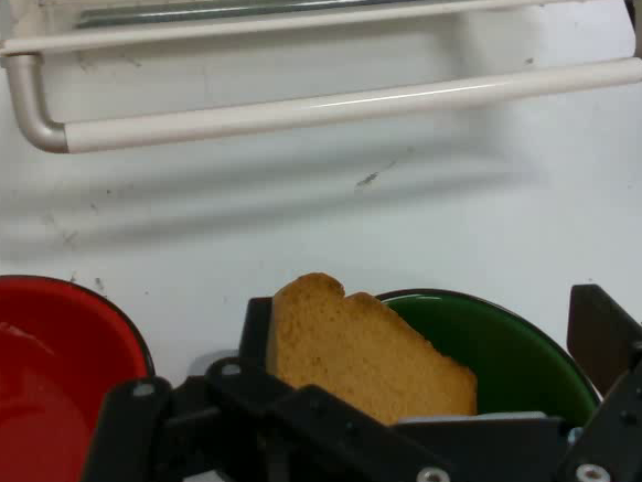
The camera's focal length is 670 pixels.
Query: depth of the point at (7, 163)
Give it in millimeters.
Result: about 465 mm
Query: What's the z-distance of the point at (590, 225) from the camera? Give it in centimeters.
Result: about 46.5 cm
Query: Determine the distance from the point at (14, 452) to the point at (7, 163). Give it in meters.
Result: about 0.208 m
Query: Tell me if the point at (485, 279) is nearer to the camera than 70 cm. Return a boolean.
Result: true
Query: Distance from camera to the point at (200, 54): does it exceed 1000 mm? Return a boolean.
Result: false
